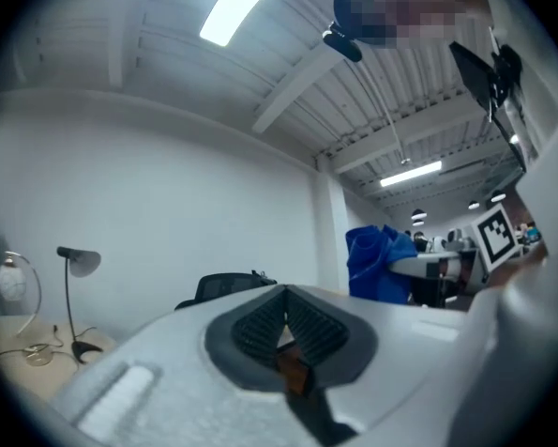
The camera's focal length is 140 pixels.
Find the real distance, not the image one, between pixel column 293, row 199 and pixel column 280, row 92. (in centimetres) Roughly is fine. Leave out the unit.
119

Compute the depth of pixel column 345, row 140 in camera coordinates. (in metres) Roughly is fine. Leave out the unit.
1.86

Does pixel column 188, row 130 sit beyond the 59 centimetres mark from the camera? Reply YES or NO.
YES.

